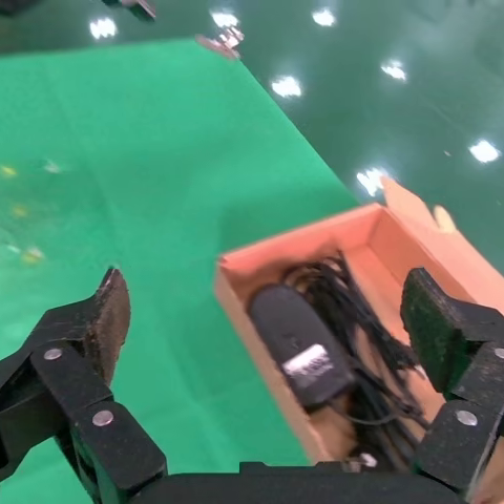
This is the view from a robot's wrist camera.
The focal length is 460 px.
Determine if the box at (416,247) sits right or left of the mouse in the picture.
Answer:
right
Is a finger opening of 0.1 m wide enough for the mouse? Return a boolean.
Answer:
true
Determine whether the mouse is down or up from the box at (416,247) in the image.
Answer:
down
